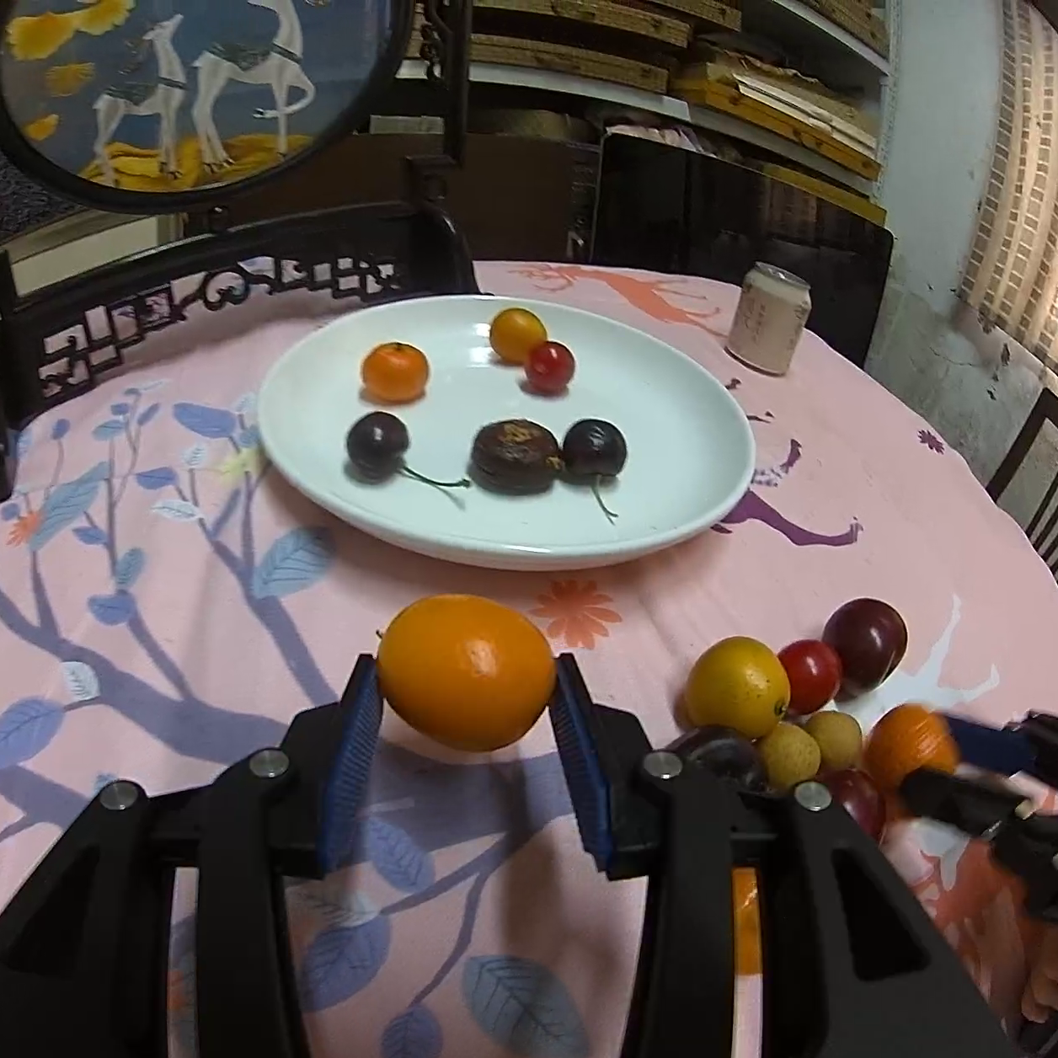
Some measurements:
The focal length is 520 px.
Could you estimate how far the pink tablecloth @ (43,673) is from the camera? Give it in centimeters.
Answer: 15.2 centimeters
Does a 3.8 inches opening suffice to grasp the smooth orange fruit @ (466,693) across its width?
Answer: yes
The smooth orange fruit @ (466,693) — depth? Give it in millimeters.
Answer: 103 millimeters
